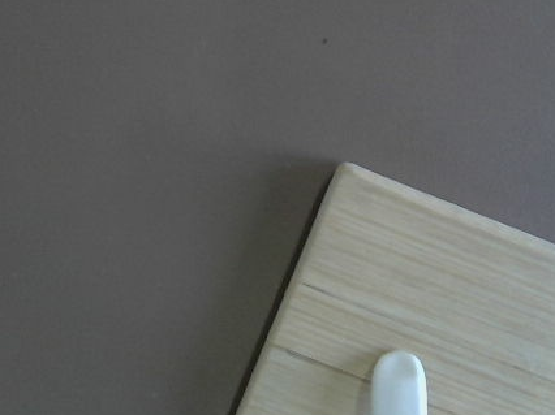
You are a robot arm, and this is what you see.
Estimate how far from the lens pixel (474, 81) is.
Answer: 0.198m, roughly.
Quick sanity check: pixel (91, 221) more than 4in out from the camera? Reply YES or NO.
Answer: YES
